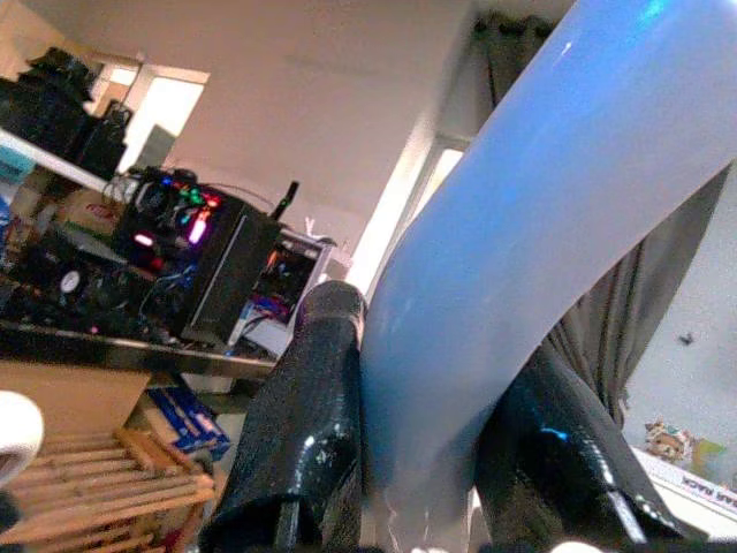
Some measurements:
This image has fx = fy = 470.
**From this vantage point, how far off is point 95,475? A rough figure will do.**
0.91 meters.

**How far is point 461,347 from where the picture was taken? A rough figure will do.**
0.06 meters.

**What's the range from the camera to point 327,378? A rough figure will do.**
0.06 meters.

